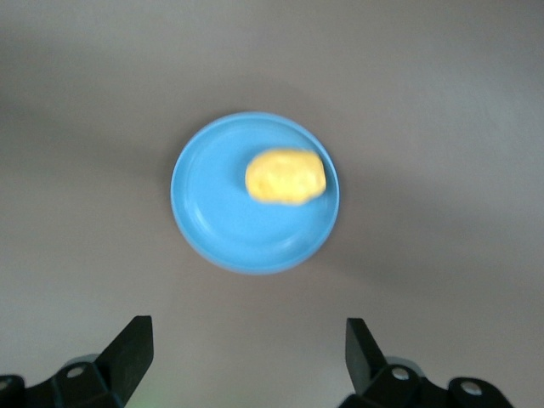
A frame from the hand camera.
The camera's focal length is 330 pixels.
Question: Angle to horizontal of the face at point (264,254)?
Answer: 20°

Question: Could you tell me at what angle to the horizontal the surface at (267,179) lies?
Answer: 12°

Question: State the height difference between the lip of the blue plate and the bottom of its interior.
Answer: 16 mm

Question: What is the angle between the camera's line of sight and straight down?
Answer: 20°

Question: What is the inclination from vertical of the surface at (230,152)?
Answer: 87°

